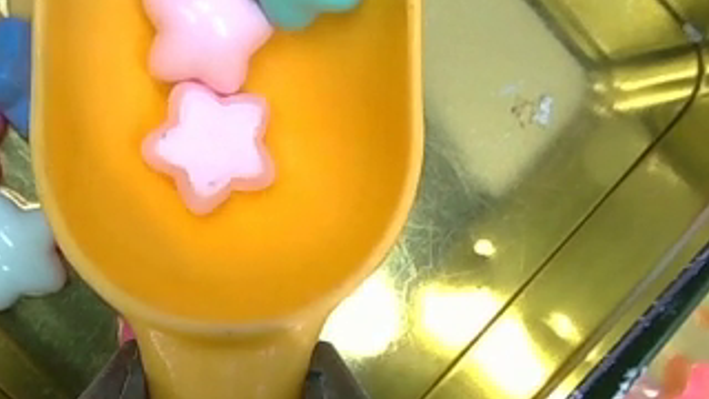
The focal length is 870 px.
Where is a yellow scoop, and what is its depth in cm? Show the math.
Pixel: (229, 293)
Endpoints: (60, 243), (391, 243)
Size in pixels = 391 - 60 = 331 px
True size ≈ 4.8 cm
Distance = focal length × true size / size in pixels = 870 × 4.8 / 331 = 12.6 cm
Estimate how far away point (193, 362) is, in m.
0.12
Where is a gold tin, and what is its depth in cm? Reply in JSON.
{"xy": [628, 60], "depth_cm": 20.3}
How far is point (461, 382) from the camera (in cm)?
19.9
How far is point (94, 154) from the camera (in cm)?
13.8
